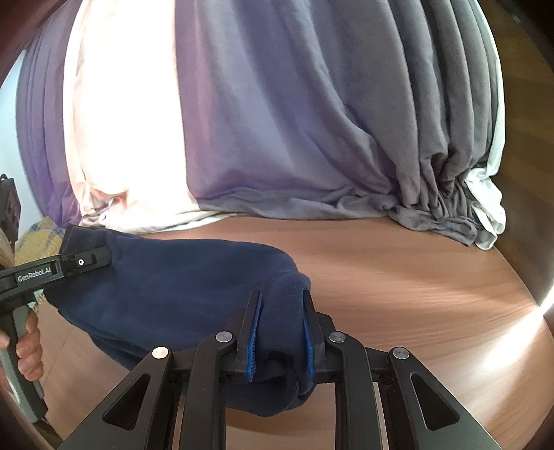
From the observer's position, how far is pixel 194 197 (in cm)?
52.8

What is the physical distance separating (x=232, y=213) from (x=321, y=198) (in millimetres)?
234

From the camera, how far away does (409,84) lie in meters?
0.26

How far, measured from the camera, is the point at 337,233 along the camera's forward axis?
454 millimetres

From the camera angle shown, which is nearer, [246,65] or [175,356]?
[175,356]

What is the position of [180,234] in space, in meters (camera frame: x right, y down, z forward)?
(-0.250, -0.008, 0.488)

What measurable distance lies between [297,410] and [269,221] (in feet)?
1.34

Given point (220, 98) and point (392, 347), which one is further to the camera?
point (220, 98)

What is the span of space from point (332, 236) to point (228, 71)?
40.5cm

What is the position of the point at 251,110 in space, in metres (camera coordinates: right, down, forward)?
(-0.060, -0.252, 0.368)

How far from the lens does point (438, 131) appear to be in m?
0.28

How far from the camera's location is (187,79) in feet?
1.16

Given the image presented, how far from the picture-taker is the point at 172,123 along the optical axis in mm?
428

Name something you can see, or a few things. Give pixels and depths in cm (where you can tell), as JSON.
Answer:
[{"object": "wooden table", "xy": [398, 277], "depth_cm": 32.7}, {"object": "navy pants", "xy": [179, 287]}]

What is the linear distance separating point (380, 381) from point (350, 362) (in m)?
0.02

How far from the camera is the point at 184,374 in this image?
60 mm

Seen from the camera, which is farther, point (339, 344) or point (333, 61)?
point (333, 61)

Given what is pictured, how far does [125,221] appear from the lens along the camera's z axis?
1.625ft
